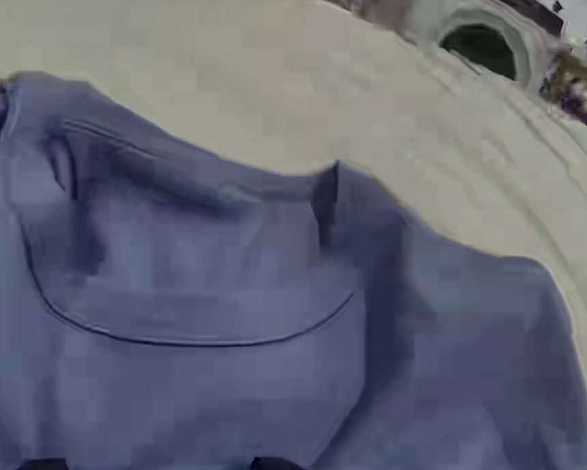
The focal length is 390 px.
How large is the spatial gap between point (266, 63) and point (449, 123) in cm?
19.2

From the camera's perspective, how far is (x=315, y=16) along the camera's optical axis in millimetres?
615

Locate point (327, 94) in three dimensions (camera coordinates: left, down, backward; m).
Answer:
(-0.034, -0.117, -0.325)

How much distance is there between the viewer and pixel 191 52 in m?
0.32

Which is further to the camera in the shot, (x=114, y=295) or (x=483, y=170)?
(x=483, y=170)

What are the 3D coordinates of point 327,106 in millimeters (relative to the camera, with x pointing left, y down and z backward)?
(-31, -100, -305)

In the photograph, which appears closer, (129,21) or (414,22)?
(129,21)

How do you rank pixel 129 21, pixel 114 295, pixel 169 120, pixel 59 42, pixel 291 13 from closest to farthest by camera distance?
pixel 114 295 < pixel 169 120 < pixel 59 42 < pixel 129 21 < pixel 291 13

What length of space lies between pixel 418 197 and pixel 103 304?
7.87 inches

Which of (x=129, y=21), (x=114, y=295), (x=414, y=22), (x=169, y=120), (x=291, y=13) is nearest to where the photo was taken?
(x=114, y=295)

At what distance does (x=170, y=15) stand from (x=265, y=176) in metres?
0.33

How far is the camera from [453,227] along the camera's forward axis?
243 millimetres

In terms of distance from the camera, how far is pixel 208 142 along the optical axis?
21.6 centimetres

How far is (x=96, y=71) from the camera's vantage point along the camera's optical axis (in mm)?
255

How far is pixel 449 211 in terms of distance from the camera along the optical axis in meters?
0.26

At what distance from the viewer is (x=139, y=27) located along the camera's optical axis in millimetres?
351

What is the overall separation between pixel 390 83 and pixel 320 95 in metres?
0.14

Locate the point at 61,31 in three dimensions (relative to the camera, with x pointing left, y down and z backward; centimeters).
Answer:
(20.9, -21.6, -31.2)

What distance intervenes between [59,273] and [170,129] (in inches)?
4.56

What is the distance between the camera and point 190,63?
11.79 inches

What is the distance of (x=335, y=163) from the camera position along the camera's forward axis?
244 millimetres

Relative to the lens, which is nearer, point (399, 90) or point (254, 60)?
point (254, 60)

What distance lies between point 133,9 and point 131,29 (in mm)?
90
